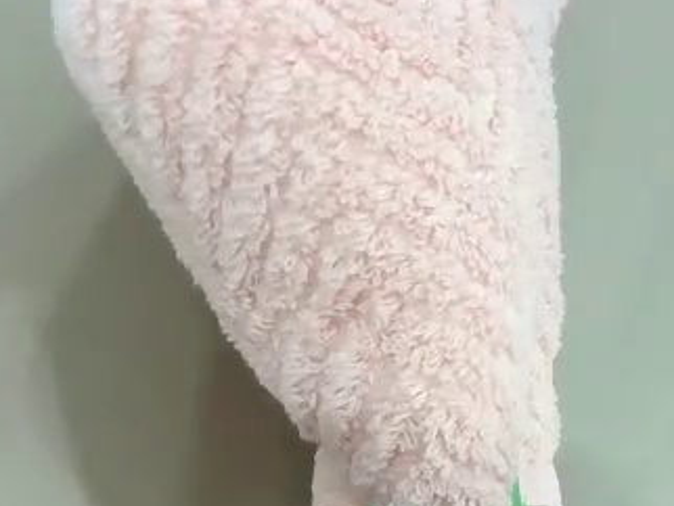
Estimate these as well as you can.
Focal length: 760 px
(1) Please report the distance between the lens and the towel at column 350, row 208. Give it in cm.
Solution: 12.1cm.
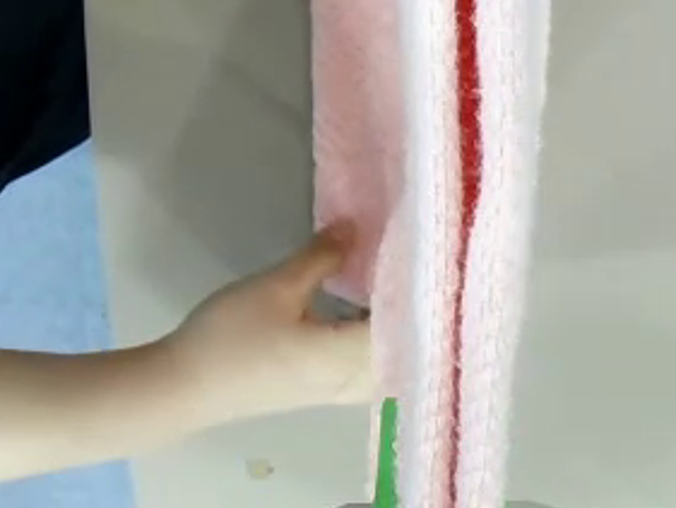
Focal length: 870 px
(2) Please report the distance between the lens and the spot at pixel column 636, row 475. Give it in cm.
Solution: 52.9cm.
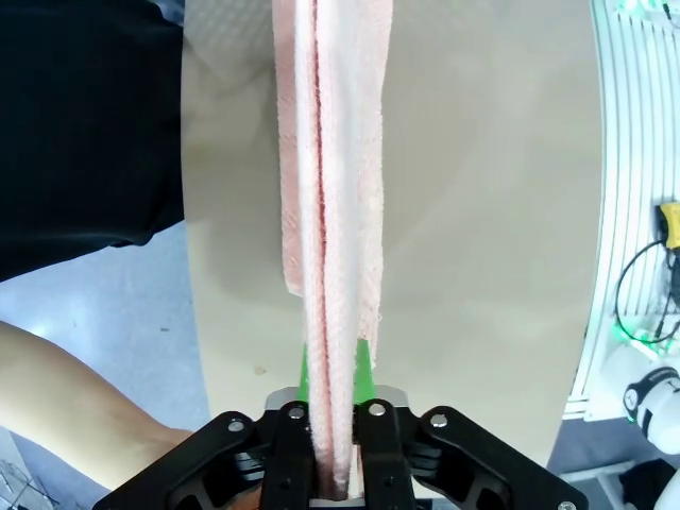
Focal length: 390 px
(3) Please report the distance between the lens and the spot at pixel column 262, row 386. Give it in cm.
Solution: 58.4cm.
